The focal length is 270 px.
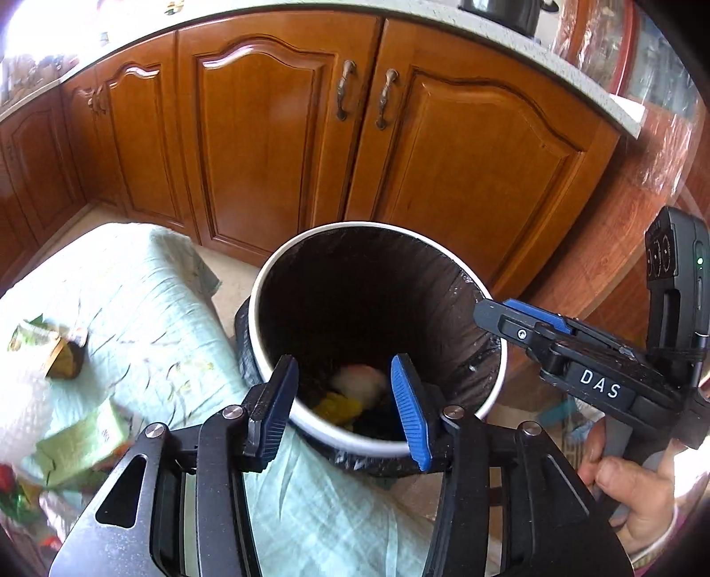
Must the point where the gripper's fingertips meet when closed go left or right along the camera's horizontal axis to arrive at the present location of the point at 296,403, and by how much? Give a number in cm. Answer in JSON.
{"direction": "left", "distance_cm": 2.4}

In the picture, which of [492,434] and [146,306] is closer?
[492,434]

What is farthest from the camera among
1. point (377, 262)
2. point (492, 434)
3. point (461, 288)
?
point (377, 262)

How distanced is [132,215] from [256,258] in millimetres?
625

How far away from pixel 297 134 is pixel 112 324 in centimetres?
44.3

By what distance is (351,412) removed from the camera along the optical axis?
28.2cm

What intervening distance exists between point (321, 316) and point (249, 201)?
0.442 meters

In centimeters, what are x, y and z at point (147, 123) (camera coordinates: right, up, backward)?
(-53.2, 45.9, -49.9)

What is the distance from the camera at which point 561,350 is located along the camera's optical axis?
0.290 ft

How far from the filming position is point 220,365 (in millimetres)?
170

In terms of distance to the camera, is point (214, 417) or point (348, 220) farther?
point (348, 220)

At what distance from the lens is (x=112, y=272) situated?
0.197 m

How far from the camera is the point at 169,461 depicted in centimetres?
5.5

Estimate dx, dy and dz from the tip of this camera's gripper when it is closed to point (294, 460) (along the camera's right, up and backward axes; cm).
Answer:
(-2.7, -6.5, -0.8)

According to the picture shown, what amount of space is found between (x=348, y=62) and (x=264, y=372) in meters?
0.448

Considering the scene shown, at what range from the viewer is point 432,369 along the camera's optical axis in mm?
280

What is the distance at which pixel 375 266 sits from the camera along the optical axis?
277 mm

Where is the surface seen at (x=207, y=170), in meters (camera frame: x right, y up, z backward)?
(-0.333, 0.301, -0.576)

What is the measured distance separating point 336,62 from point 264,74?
0.142m

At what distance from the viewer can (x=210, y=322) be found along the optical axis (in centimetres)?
20.0

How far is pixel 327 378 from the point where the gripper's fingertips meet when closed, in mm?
191

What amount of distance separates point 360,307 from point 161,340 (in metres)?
0.212

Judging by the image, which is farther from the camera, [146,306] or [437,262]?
[437,262]

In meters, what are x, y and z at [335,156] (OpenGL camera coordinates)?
(-0.011, 0.250, -0.463)

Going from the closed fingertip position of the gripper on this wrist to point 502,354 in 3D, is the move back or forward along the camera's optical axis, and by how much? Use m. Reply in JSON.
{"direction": "forward", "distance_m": 0.050}

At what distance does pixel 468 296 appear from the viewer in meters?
0.237

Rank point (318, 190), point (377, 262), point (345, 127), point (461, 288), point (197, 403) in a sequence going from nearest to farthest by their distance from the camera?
point (197, 403), point (461, 288), point (377, 262), point (345, 127), point (318, 190)
